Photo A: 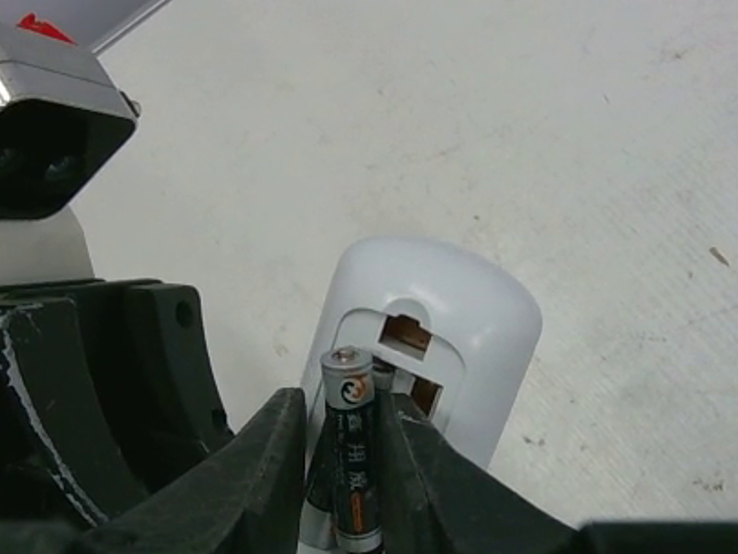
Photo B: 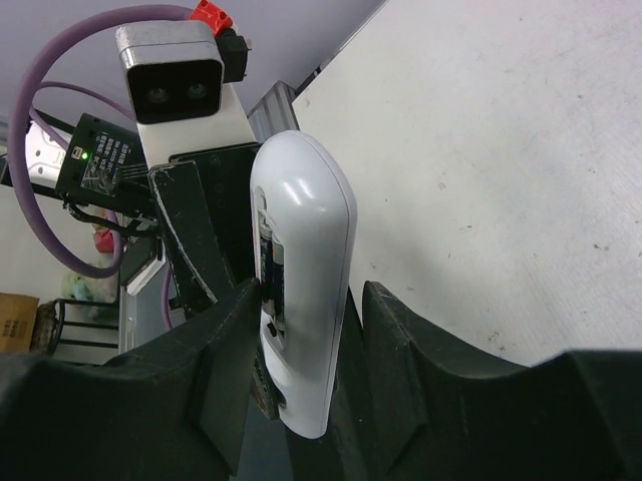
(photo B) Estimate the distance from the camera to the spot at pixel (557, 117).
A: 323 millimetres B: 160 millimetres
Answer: A
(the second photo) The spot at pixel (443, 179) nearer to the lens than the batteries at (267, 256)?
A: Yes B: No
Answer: B
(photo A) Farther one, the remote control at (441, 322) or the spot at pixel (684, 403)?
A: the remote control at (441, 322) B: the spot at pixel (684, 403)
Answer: B
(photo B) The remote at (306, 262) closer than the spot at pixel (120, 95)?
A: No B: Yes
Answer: B
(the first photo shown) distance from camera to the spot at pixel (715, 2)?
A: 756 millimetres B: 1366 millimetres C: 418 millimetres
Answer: C
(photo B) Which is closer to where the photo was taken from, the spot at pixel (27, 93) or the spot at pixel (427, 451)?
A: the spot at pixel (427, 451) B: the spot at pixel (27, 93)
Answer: A
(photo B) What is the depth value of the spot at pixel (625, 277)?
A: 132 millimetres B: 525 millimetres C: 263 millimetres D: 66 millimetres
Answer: C
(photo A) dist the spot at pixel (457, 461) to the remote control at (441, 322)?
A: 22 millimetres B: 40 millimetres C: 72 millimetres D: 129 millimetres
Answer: B
